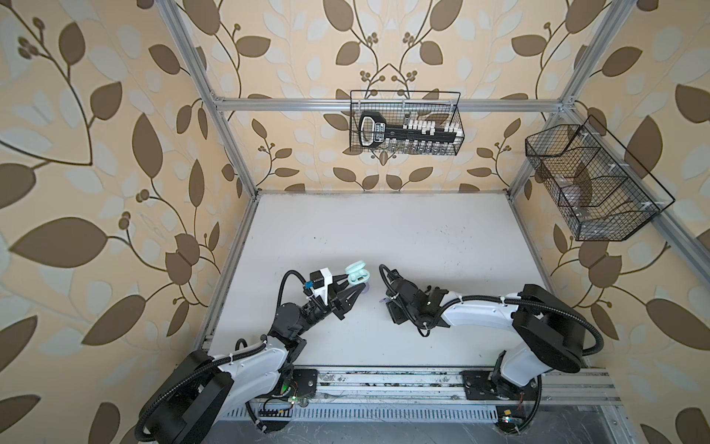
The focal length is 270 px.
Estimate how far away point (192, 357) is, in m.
0.46
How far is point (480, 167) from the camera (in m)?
1.16
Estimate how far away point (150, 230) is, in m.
0.69
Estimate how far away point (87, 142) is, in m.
0.54
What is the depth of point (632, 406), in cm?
71.6
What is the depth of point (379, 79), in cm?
88.6
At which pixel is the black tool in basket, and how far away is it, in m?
(374, 130), 0.848 m
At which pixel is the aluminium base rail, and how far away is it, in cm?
(391, 395), 74.2 cm
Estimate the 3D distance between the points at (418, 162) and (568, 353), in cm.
84.8
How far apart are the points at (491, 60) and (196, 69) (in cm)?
90.8
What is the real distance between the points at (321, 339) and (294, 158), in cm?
70.5
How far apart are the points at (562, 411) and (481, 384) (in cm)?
20.8
